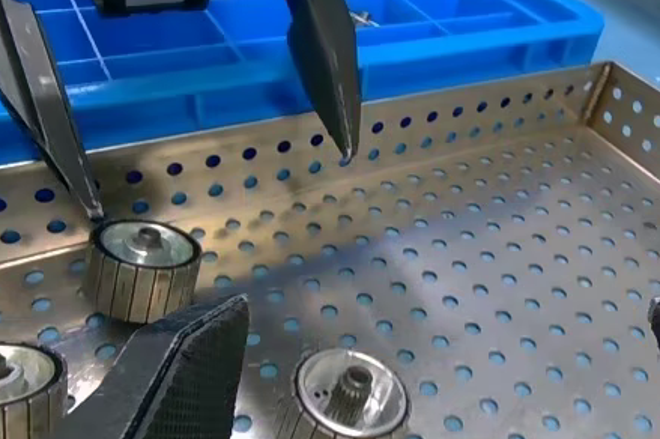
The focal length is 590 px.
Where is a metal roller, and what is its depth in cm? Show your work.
Position in the image: (143, 262)
Opposite edges: (135, 322), (149, 221)
Size in pixels = √((149 − 135)² + (322 − 221)²) = 102 px
Real size ≈ 3.5 cm
Depth = focal length × real size ÷ size in pixels = 590 × 3.5 ÷ 102 = 20.2 cm
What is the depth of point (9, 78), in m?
0.148
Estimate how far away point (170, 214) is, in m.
0.235
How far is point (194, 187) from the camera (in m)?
0.233
